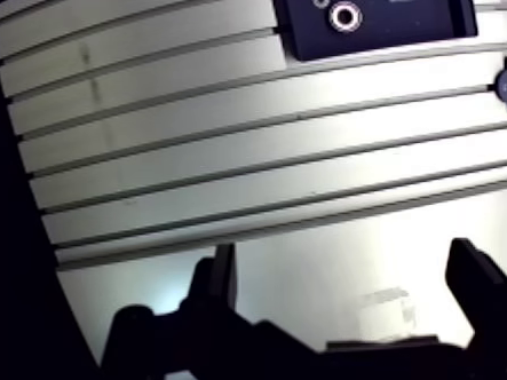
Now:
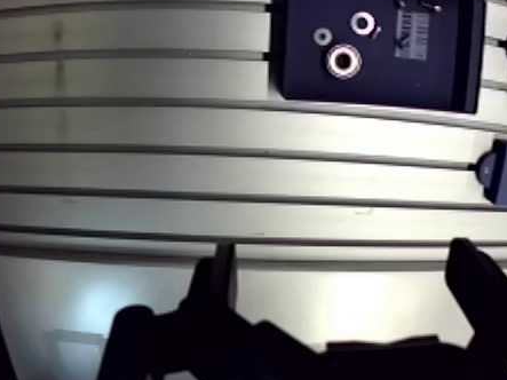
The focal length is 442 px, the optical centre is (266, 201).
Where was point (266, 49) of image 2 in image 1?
[274, 24]
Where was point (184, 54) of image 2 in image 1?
[203, 45]
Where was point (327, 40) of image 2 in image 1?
[326, 2]
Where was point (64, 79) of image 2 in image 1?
[100, 93]
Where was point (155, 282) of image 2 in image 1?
hidden
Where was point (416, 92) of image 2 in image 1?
[418, 29]
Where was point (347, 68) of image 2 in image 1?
[350, 22]
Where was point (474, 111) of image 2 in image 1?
[476, 34]
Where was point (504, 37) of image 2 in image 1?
out of view
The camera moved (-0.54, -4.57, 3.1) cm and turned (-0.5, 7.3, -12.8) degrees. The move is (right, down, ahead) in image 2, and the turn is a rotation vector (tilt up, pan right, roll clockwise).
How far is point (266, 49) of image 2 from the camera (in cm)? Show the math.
Match in image 1: (274, 24)
Lens distortion: too large to triangulate
Depth by eye ~ 41.7 cm
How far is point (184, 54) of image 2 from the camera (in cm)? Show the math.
Match in image 1: (203, 45)
Lens distortion: too large to triangulate
Depth by eye ~ 41.9 cm
